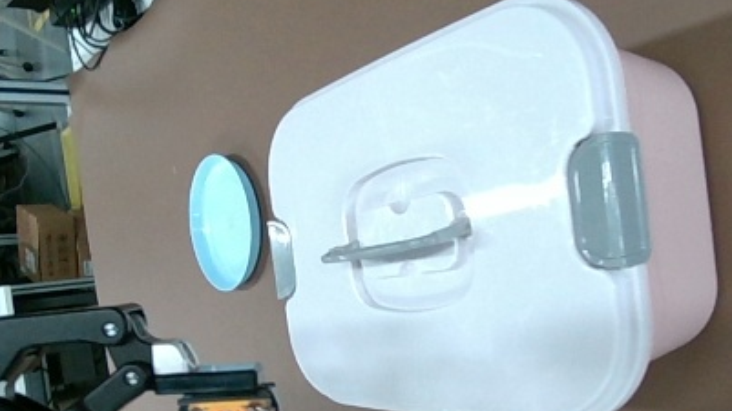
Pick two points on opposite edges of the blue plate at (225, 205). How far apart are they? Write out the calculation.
Actual span ≈ 18.5 cm
Edges: (226, 158), (226, 291)
Apparent span = 291 - 158 = 133 px
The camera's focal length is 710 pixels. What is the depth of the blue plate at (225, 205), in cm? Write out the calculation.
Distance = focal length × actual span / apparent span = 710 × 18.5 / 133 = 98.8 cm
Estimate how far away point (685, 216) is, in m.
0.420
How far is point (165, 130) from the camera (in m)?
1.108
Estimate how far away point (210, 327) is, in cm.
106.9
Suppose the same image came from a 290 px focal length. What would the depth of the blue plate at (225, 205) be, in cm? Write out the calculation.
Distance = focal length × actual span / apparent span = 290 × 18.5 / 133 = 40.3 cm
